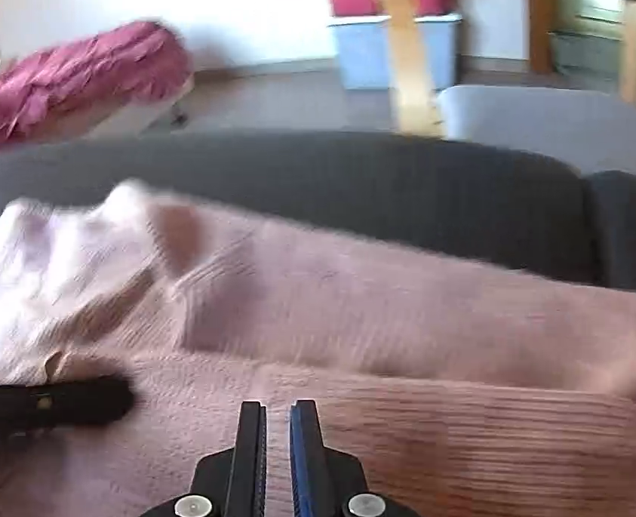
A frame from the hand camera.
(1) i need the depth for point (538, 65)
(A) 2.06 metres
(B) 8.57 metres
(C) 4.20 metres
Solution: A
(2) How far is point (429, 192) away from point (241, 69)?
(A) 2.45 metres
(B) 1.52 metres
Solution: A
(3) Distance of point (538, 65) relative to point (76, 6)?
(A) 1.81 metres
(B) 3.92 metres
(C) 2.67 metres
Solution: C
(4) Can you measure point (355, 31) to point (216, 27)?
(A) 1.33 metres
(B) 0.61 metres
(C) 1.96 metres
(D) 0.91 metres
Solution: D
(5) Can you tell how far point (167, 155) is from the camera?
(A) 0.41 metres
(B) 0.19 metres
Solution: A
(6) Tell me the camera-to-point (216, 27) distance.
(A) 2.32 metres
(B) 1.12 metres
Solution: A
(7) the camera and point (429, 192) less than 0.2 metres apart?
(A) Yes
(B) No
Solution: B
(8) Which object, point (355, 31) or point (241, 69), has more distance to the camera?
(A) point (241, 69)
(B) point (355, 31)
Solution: A
